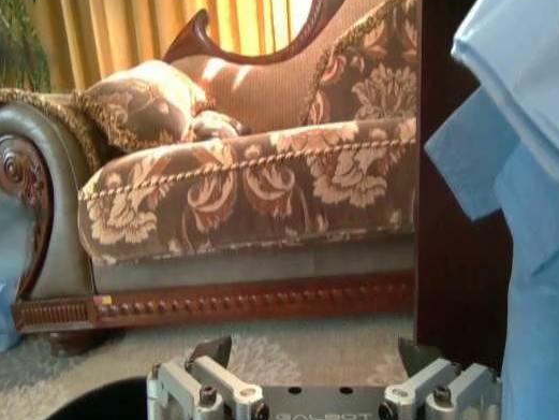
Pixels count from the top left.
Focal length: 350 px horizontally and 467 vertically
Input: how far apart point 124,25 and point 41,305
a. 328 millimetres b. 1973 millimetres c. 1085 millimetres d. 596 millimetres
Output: b
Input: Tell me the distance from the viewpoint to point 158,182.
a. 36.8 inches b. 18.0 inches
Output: a
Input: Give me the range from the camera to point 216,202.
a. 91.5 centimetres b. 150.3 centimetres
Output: a
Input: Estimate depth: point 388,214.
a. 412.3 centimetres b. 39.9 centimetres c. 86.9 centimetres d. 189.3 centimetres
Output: c
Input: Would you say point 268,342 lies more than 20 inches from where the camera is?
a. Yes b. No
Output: a
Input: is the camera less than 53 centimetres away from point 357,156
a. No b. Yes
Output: a
